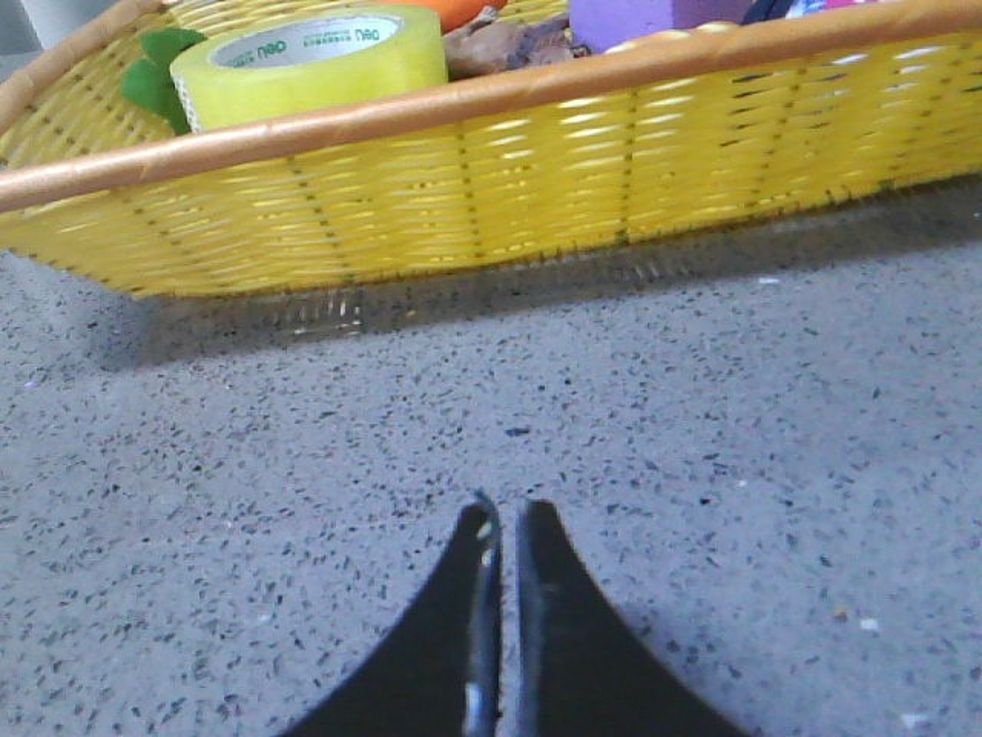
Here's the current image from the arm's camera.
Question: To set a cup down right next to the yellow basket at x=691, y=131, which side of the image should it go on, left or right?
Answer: right

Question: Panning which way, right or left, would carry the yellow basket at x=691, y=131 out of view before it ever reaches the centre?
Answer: left

